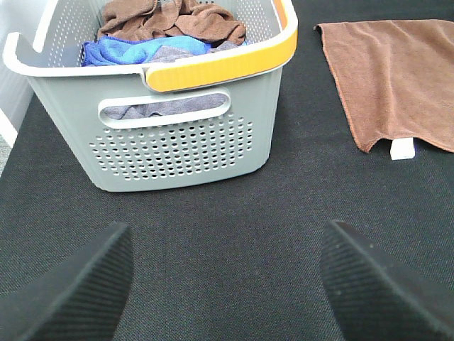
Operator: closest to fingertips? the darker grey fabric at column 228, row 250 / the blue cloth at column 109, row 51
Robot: darker grey fabric
